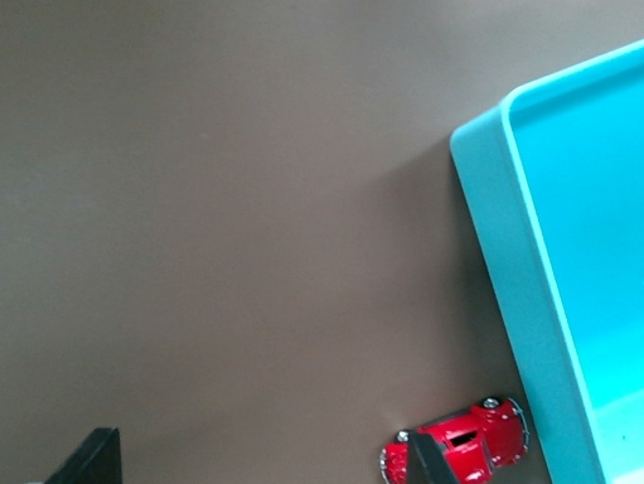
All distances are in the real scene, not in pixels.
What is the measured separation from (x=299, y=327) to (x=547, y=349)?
123mm

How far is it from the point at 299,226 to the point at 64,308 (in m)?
0.130

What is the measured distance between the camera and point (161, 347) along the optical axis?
25.5 cm

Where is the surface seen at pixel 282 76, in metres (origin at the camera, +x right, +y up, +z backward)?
(-0.020, 0.083, -0.248)

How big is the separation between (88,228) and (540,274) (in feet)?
0.708

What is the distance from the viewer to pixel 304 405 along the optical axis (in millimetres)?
269

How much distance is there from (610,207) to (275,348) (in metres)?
0.210

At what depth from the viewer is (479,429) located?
0.896ft

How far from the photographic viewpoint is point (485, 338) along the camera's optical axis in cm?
27.7

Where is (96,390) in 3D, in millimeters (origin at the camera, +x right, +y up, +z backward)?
(-122, -80, -253)

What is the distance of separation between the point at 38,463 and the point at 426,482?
0.232 m

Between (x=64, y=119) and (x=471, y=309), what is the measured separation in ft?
0.773

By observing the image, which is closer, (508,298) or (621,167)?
(508,298)

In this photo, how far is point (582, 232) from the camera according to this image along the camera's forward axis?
28.8 centimetres

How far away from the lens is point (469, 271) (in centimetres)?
27.2

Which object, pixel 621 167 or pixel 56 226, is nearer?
pixel 56 226

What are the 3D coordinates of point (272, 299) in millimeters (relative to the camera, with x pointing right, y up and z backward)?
(-26, -31, -260)

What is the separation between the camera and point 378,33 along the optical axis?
0.251 meters

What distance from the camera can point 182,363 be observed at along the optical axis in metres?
0.258

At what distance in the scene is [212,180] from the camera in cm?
25.0

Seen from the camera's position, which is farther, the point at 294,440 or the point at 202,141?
the point at 294,440
